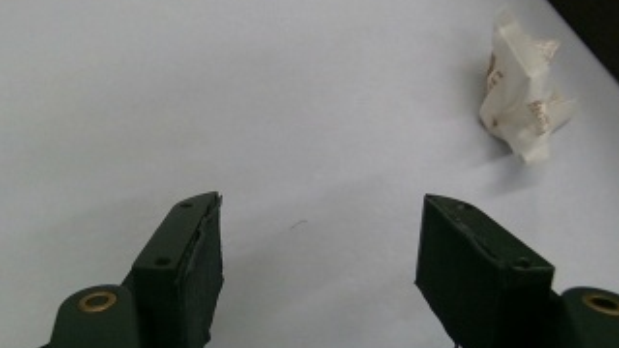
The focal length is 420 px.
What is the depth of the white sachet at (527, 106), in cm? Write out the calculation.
Physical size ≈ 3.8 cm
Endpoints: (519, 155), (539, 41)
Size in the image = √((539 − 519)² + (155 − 41)²) = 116 px
Distance = focal length × physical size / size in the image = 420 × 3.8 / 116 = 13.8 cm
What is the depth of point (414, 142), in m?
0.152
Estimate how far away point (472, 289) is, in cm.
7.6
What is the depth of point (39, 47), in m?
0.152
